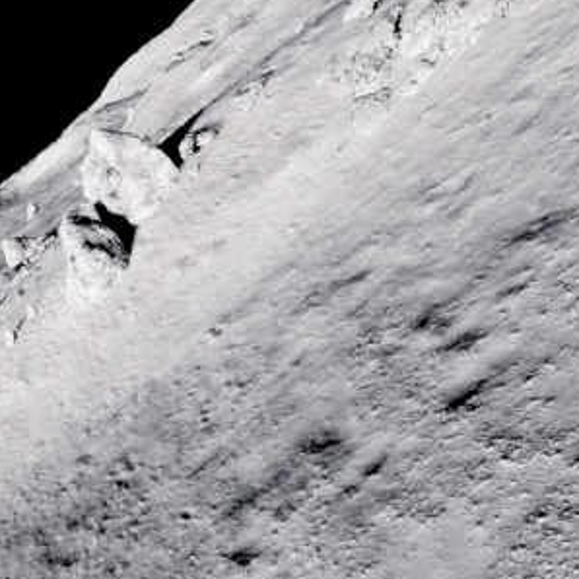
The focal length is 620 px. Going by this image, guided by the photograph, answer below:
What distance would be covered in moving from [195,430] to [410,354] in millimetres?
5618

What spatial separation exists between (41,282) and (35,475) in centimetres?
1119

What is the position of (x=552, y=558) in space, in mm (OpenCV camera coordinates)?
(2123, 2193, 4835)

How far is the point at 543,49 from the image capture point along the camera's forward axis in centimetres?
1258

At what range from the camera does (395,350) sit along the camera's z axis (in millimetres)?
9300

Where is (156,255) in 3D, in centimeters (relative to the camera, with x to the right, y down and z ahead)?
(-457, -100, 2136)

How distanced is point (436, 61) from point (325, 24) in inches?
329

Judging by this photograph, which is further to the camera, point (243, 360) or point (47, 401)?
point (47, 401)

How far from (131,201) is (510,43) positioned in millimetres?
14273

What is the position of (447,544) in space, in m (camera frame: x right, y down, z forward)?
(1.52, 2.49, 5.76)

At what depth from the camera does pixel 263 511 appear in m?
8.70

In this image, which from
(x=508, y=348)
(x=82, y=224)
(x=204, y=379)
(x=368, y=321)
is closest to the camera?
(x=508, y=348)

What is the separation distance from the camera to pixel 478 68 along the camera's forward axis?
14272 mm

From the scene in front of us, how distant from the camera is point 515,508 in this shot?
5512 mm

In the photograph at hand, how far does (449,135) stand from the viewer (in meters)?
13.3

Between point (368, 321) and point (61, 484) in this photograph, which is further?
point (61, 484)

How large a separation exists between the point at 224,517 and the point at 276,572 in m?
2.11

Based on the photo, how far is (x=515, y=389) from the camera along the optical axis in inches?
268

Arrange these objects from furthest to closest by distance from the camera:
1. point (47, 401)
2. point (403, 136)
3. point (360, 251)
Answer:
point (47, 401) > point (403, 136) > point (360, 251)

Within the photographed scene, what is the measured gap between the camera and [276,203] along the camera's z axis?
18.2m

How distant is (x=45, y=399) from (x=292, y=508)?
14793mm

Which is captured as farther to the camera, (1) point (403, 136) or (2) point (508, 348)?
(1) point (403, 136)

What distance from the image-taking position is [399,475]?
23.5ft
